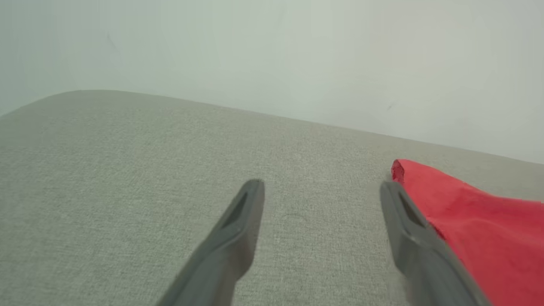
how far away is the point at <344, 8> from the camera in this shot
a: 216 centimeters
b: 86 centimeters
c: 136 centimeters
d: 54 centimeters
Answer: d: 54 centimeters
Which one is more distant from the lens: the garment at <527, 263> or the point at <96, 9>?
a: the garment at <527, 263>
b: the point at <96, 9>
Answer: b: the point at <96, 9>
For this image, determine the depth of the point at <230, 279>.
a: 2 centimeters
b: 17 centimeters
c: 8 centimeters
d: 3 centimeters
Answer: c: 8 centimeters
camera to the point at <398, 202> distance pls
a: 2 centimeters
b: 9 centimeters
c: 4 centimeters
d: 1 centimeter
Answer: b: 9 centimeters
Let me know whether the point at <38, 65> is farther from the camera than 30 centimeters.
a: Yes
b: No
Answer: a: Yes
